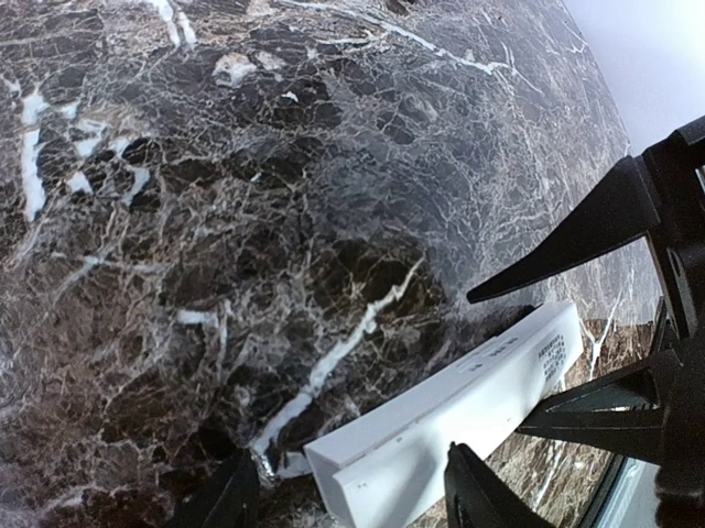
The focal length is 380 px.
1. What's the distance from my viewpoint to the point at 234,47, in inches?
4.5 in
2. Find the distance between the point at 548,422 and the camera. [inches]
4.7 in
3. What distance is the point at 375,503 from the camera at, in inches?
3.3 in
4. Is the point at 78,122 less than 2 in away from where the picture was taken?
No
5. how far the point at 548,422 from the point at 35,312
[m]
0.168 m
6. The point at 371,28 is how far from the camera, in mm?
154 mm
